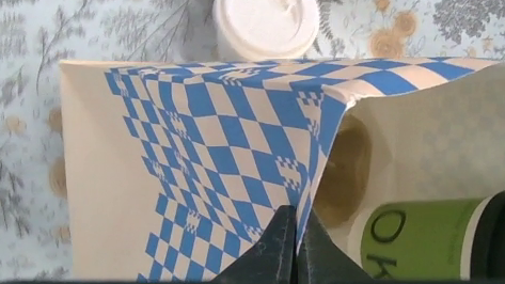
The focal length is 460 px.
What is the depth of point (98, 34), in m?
0.45
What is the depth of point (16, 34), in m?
0.43
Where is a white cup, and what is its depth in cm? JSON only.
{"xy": [267, 2], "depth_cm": 38.1}
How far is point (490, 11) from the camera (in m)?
0.60
